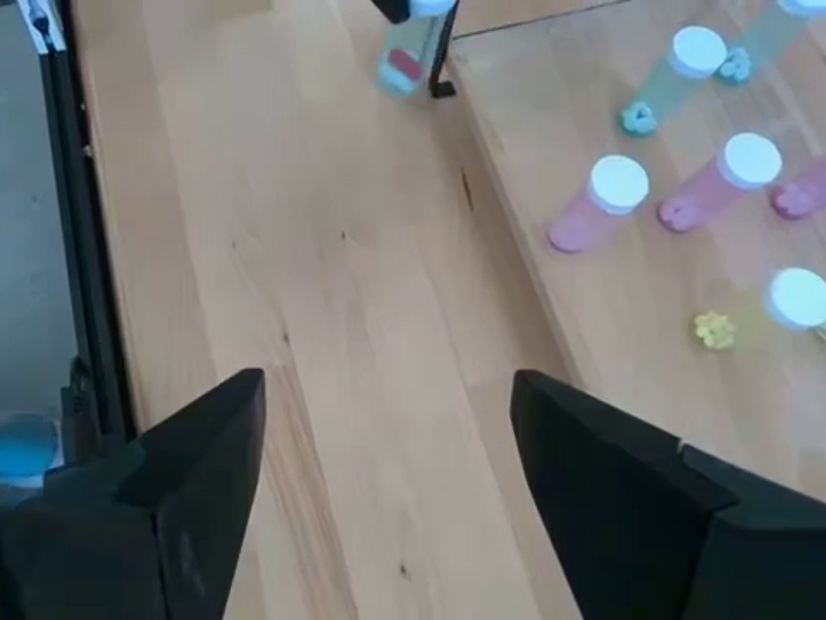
Prompt: Figure out whether the small pale yellowish bottle located at (x=787, y=307) lies left or right of the hand.
Response: To grasp the small pale yellowish bottle located at (x=787, y=307), the jaws have to slide right.

Prompt: would 30 centimeters of forward travel leave the gripper short of the small pale yellowish bottle located at (x=787, y=307)
Response: no

